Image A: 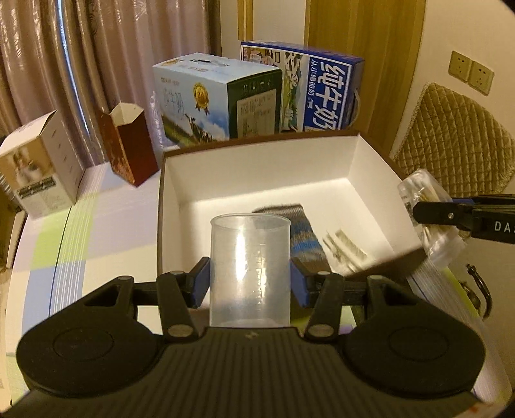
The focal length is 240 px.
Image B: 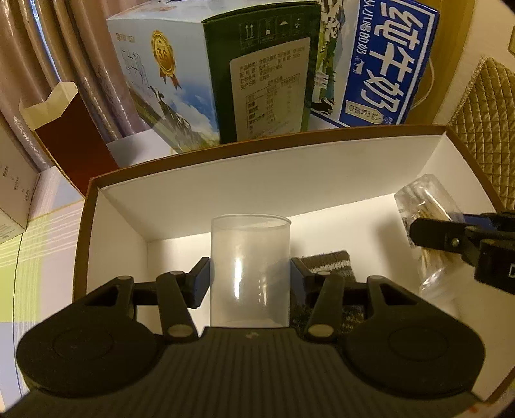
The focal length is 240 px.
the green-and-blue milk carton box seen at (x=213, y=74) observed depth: 14.4 cm
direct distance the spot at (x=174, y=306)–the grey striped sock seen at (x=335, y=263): 17.8 cm
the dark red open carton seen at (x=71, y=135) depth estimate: 20.8 cm
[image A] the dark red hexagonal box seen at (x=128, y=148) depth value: 39.7 cm
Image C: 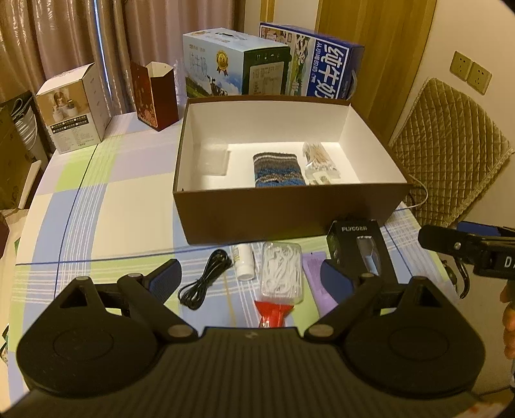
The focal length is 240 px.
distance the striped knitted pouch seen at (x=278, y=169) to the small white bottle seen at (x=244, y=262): 19.2 cm
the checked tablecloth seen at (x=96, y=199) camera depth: 39.6 cm
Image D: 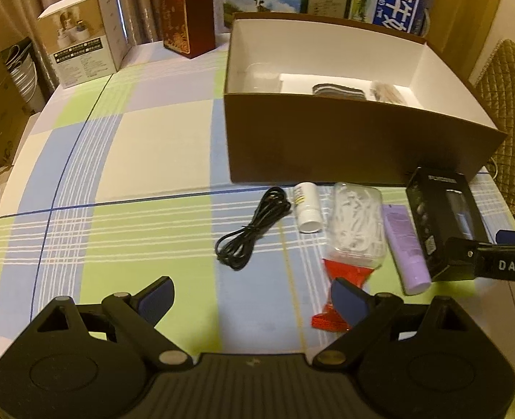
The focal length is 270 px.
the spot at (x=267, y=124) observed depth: 23.0 cm
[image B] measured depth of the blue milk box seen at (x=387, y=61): 21.8 cm
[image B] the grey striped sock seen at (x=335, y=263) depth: 21.4 cm
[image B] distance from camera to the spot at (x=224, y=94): 16.2 cm
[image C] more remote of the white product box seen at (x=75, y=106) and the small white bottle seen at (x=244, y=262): the white product box
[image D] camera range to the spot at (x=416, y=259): 23.1 cm
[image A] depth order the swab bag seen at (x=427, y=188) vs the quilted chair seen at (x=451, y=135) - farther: the quilted chair
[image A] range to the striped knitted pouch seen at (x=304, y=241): 34.1 cm
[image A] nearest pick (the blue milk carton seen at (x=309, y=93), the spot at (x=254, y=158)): the spot at (x=254, y=158)
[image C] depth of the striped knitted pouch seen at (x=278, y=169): 43.4 cm
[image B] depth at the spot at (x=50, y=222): 27.2 cm
